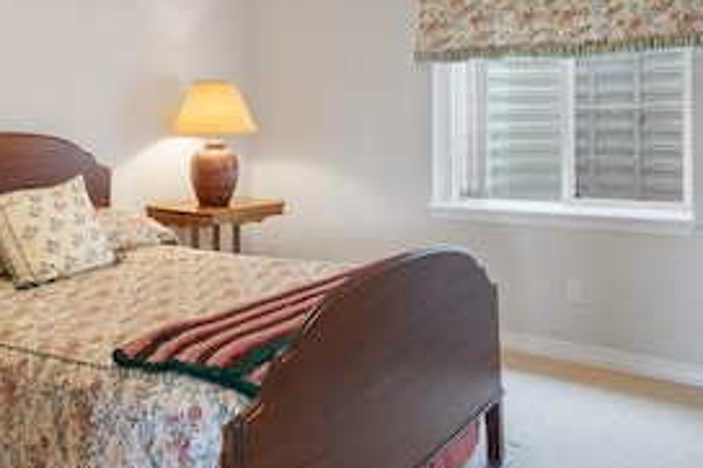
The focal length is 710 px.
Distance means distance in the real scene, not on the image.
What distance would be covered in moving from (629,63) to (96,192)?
2.63m

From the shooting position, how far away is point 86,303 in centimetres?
214

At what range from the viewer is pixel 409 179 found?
3.94m

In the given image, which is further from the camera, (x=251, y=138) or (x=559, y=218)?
(x=251, y=138)

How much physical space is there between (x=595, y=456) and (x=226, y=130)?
2205mm

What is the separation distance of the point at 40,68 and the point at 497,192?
245 cm

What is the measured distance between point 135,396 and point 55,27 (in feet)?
7.67

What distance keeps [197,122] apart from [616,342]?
2286 millimetres

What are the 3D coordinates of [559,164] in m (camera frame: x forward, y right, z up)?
(3.69, 1.02, 0.38)

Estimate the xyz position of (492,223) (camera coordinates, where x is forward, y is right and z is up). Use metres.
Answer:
(3.77, 0.70, 0.08)

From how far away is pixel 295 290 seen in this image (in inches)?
86.3

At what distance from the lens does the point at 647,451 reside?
110 inches

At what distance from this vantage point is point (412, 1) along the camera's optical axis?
376cm

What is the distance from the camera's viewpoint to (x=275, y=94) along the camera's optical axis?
4.31 m

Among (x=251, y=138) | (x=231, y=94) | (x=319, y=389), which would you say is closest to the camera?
(x=319, y=389)

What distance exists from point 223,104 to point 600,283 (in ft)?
6.72

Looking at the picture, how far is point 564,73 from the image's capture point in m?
3.59

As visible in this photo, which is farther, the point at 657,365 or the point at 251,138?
the point at 251,138

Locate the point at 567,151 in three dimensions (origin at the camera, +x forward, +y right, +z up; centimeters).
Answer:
(365, 105, 44)

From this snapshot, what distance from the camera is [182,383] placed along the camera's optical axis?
1.53m

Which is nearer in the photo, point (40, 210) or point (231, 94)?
point (40, 210)

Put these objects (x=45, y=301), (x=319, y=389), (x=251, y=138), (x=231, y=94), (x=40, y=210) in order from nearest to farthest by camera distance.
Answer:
1. (x=319, y=389)
2. (x=45, y=301)
3. (x=40, y=210)
4. (x=231, y=94)
5. (x=251, y=138)

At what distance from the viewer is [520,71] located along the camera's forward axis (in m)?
3.73
